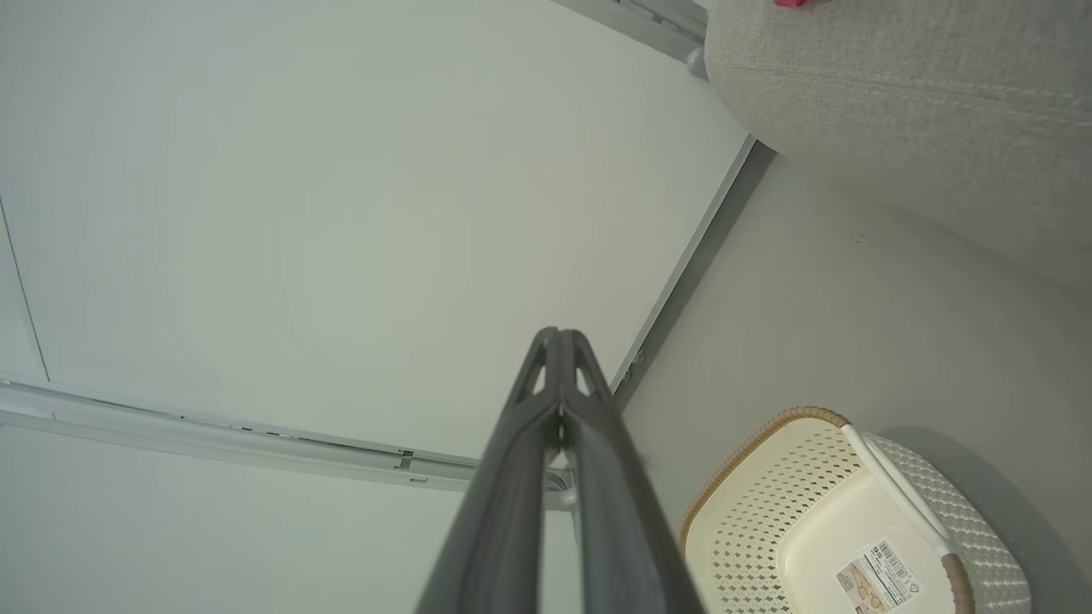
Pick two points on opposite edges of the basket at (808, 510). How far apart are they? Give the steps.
True size ≈ 27.4 cm
Opposite edges: (688, 510), (975, 510)
Size in the image = 975 − 688 = 287 px
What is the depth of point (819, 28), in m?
0.246
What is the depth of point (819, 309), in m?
0.589
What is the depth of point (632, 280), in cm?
84.7
